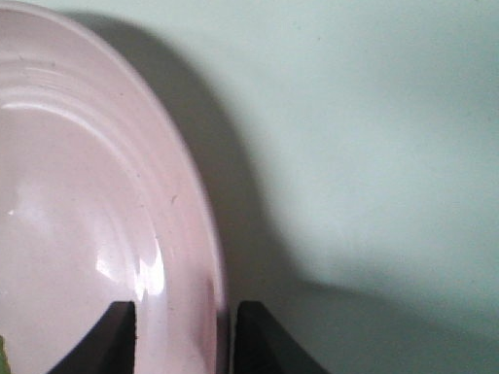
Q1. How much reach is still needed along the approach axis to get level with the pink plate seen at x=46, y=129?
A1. approx. 0.085 metres

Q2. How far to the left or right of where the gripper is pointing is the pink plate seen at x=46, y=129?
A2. 0.053 metres left

